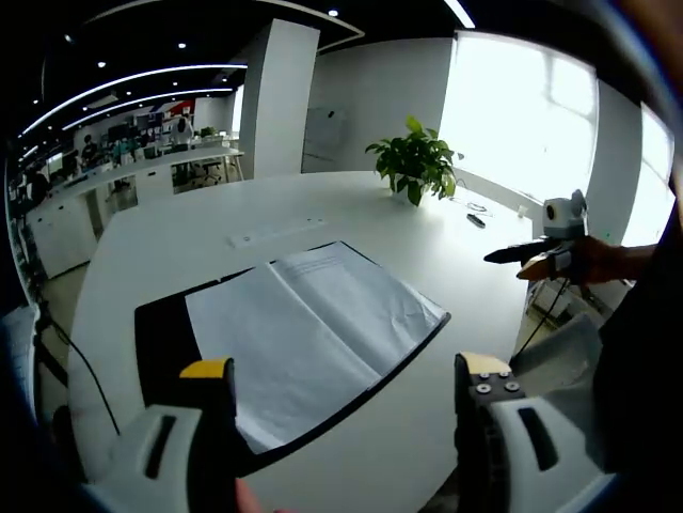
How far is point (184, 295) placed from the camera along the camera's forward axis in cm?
32.5

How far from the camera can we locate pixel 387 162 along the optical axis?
86.4 centimetres

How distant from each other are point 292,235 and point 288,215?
135mm

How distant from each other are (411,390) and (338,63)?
4.04 m

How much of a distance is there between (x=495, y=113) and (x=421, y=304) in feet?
8.21

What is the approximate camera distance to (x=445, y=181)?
0.87 meters

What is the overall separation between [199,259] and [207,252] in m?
0.03

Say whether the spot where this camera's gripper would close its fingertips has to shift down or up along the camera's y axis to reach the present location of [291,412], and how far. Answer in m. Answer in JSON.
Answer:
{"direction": "down", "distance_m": 0.117}

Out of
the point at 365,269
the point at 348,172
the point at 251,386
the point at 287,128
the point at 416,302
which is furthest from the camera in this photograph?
the point at 287,128

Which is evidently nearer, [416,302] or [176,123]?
[416,302]

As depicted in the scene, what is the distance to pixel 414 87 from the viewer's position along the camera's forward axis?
6.873 ft

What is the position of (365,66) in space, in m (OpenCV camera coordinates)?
(0.300, -2.730, 2.382)

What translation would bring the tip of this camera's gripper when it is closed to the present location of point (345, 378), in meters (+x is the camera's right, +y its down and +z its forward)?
(-0.003, 0.093, 0.134)

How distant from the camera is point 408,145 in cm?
79.4

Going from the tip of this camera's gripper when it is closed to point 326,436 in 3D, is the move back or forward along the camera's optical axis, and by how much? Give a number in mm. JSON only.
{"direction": "forward", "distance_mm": 72}

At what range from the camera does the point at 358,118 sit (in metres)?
2.75

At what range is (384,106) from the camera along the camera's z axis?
8.015ft

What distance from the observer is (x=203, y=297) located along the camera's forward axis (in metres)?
0.33

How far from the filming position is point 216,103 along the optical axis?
474.9cm

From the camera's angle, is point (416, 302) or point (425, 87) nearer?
point (416, 302)

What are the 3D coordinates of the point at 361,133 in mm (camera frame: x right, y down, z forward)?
(230, -1717, 2801)

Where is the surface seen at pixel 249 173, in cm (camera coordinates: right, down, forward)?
(-126.3, -109.4, 264.9)

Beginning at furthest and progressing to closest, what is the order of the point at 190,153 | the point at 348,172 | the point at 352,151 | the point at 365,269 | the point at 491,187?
the point at 352,151
the point at 190,153
the point at 491,187
the point at 348,172
the point at 365,269

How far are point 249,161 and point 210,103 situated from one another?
187.64 inches

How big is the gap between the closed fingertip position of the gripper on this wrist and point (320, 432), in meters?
0.16

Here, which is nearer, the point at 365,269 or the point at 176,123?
the point at 365,269

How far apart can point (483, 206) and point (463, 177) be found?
41.16 inches
